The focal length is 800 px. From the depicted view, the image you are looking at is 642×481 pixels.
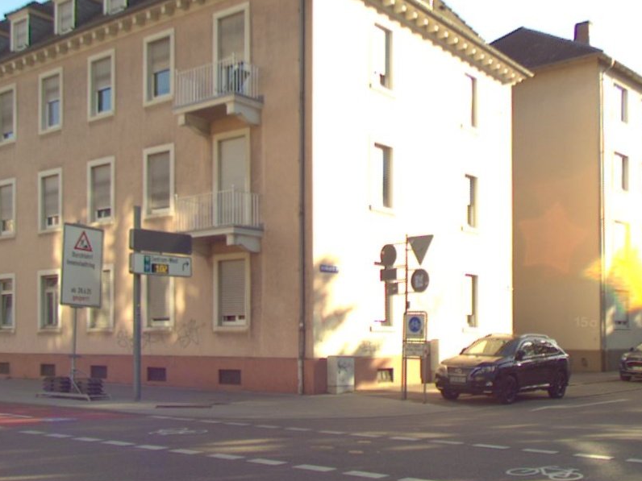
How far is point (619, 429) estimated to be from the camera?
542 inches

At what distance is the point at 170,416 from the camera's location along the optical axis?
612 inches

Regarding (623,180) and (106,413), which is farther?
(623,180)

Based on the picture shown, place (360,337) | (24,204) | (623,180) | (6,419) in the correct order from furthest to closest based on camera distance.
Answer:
1. (623,180)
2. (24,204)
3. (360,337)
4. (6,419)

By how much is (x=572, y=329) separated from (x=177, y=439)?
87.1 feet

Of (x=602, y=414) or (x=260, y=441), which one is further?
(x=602, y=414)

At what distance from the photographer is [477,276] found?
2825 cm

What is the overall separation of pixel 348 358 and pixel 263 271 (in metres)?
3.22

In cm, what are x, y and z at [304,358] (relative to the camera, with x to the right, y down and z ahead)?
(-44, 296, 2059)

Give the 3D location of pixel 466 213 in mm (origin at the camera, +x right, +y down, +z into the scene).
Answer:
(5065, -858, 28337)

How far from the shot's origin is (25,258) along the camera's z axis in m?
28.6

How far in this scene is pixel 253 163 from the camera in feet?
72.8

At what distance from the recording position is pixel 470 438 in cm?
1179

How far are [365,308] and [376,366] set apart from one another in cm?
166

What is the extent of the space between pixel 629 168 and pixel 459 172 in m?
13.3

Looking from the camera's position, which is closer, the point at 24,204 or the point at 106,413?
the point at 106,413

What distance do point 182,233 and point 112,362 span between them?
5.76 meters

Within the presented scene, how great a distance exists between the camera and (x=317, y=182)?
2109cm

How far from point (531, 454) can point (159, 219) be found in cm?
1652

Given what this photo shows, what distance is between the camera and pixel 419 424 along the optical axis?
1440 cm

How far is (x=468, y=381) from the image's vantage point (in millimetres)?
19561

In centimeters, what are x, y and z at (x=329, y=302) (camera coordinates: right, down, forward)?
(22, 161, 2113)

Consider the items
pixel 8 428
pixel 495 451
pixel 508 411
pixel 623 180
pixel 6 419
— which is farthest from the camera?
pixel 623 180
